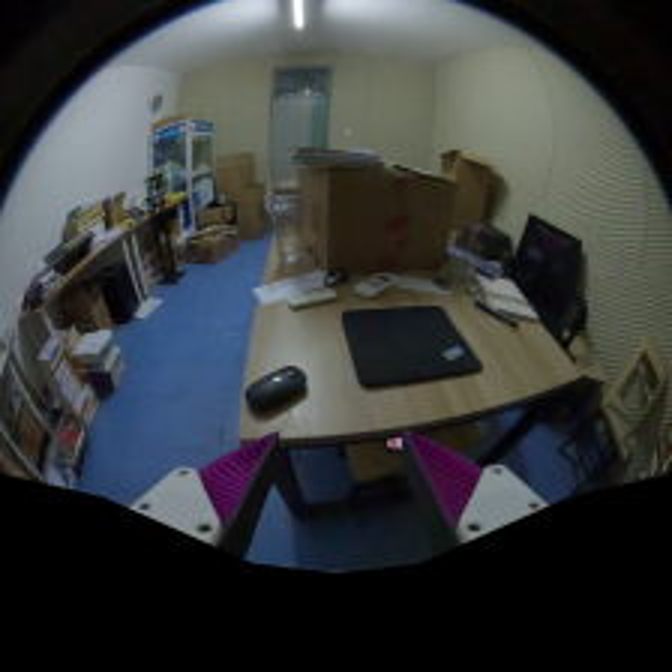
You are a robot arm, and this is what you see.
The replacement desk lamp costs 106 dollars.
What's the depth to point column 478, row 280? Use centimetres.
76.4
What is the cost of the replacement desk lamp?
106 dollars
Report the depth value at the wooden desk @ column 361, row 406. Use centimetres.
39.6
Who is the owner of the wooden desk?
The photo cannot show that.
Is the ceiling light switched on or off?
Switched on
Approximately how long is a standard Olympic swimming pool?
50 metres
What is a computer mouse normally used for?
It is used to move a pointer and select items on a computer screen.
Is it the point @ column 277, row 388 or point column 262, row 481 that's closer to the camera?
point column 262, row 481
